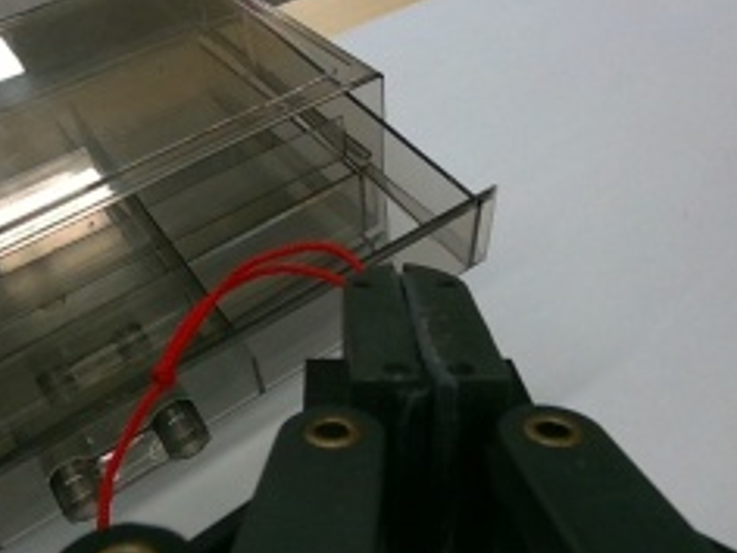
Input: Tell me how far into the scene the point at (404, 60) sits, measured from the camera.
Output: 0.417 m
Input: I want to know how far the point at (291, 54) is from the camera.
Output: 0.235 m
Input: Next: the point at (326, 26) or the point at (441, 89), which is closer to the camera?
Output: the point at (441, 89)
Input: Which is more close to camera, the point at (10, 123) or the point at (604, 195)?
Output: the point at (10, 123)
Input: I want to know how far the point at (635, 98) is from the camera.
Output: 0.380 m
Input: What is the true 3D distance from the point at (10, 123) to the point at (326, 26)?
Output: 0.299 m
